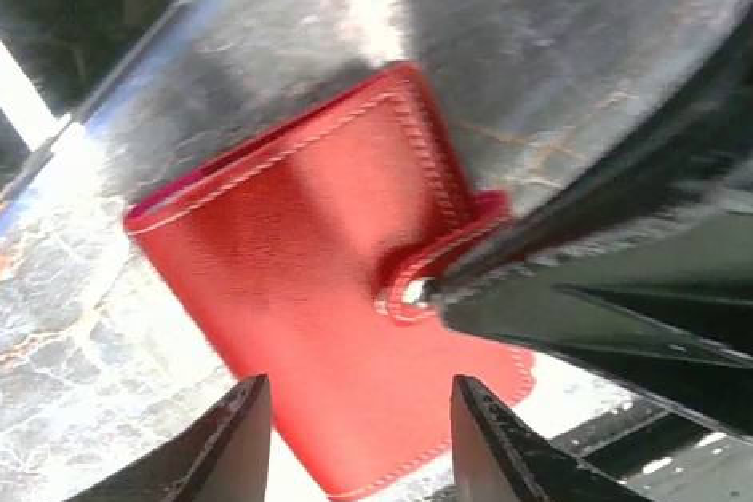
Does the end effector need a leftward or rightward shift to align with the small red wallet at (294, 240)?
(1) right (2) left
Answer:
2
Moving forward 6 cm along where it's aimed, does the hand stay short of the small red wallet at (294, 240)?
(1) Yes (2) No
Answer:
2
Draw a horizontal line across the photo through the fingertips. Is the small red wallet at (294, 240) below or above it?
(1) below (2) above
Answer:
2
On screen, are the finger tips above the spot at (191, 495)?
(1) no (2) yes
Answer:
2
